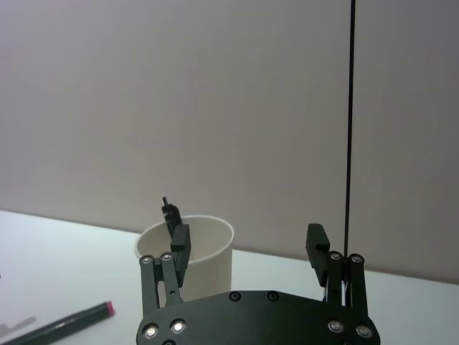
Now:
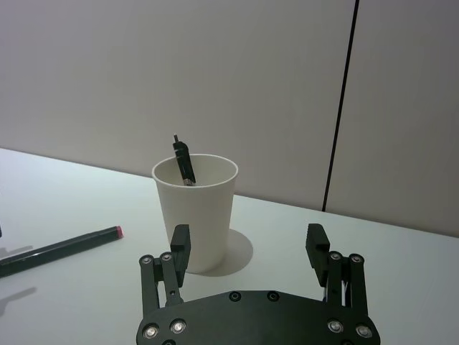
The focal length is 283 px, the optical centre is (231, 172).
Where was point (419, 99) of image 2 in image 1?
[438, 138]
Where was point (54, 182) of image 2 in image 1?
[46, 246]
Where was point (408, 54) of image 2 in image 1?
[418, 91]
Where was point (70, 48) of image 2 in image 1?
[65, 108]
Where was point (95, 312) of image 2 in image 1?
out of view
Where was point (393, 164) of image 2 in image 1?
[417, 212]
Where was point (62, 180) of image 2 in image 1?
[54, 244]
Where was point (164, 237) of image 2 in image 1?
hidden
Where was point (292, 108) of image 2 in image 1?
[295, 156]
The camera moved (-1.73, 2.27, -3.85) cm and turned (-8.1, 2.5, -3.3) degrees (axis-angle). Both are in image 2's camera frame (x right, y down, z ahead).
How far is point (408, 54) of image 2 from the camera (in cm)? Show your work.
In image 1: (418, 91)
Lens distortion: small
Corrected for the turn = (418, 91) rotated by (8.1, -2.5, 3.3) degrees = (415, 60)
Parallax in x = 415 − 408 = 7 px, too small to triangulate
Depth by eye ≈ 32.9 cm
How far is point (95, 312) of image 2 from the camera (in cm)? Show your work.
In image 1: out of view, so can't triangulate
Depth by eye ≈ 26.2 cm
